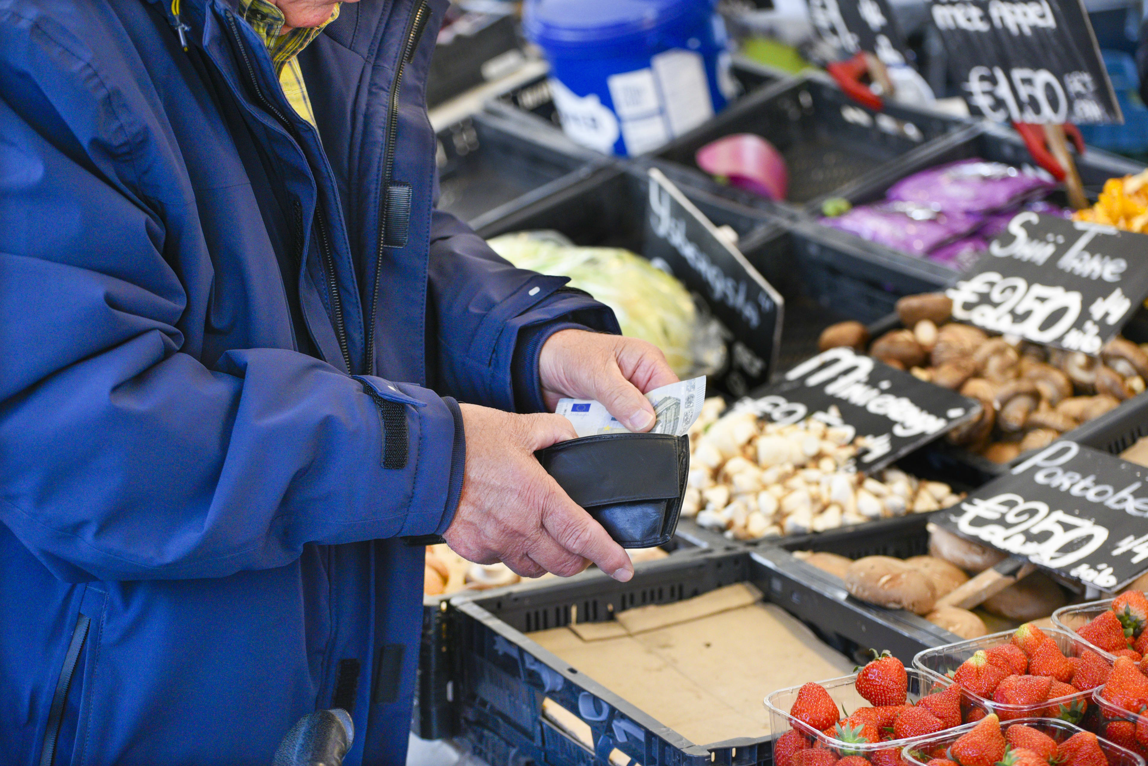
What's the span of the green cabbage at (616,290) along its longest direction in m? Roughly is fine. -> About 0.3m.
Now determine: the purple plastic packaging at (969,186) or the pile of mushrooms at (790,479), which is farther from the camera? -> The purple plastic packaging.
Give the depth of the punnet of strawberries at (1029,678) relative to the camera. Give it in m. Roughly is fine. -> About 1.5m.
